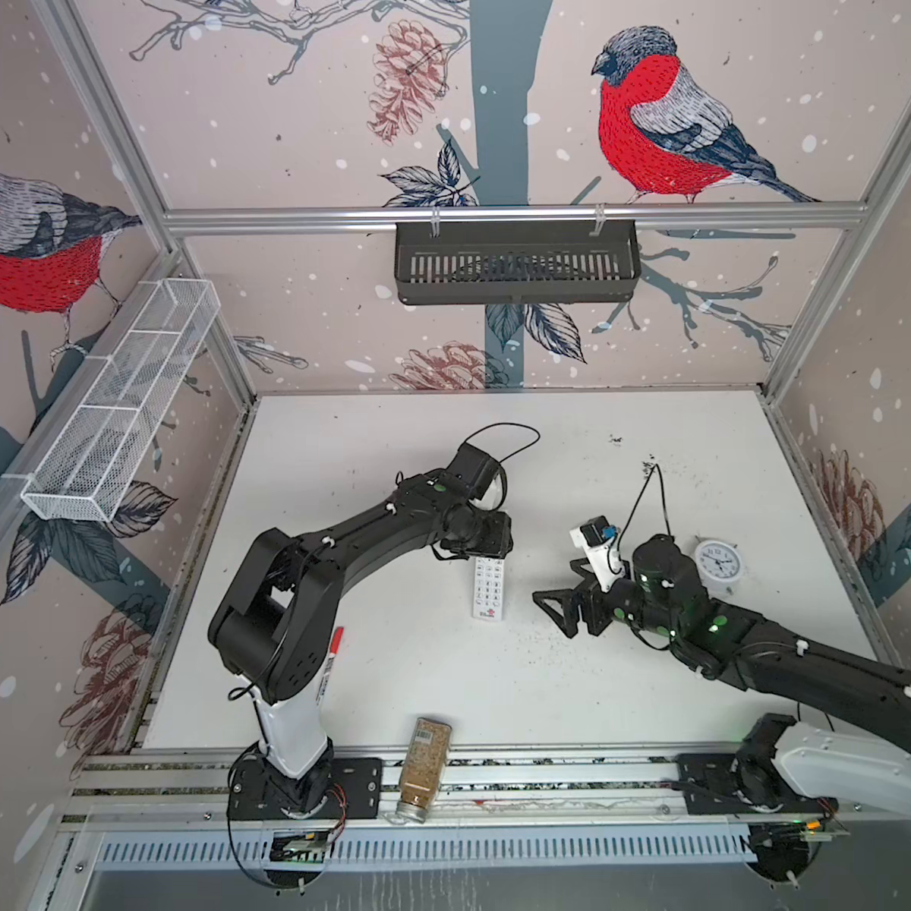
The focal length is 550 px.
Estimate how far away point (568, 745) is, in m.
0.796
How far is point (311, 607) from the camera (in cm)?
47.3
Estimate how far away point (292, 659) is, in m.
0.477
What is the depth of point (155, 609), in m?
0.955
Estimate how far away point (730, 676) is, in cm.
60.3
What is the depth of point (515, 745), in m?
0.802
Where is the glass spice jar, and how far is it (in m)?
(425, 761), 0.728 m
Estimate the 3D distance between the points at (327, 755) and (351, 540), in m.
0.316
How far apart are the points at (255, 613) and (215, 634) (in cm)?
4.5
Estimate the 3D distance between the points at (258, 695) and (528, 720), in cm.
44.4
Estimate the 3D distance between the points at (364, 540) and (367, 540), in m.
0.004
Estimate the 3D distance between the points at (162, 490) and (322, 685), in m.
0.460
